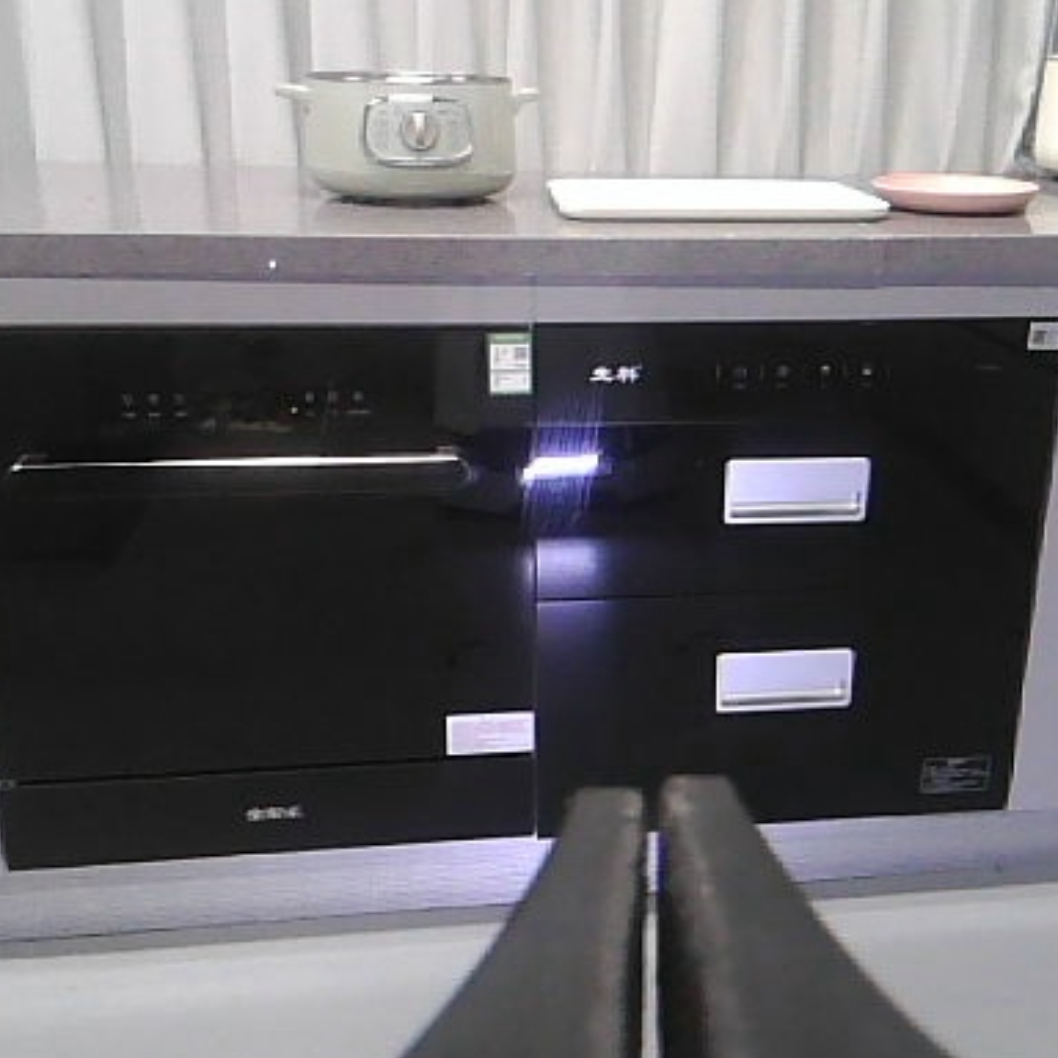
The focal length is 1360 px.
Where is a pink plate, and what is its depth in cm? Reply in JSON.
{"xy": [932, 191], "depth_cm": 158.9}
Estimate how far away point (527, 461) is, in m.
1.46
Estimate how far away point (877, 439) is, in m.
1.51
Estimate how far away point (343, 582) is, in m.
1.47
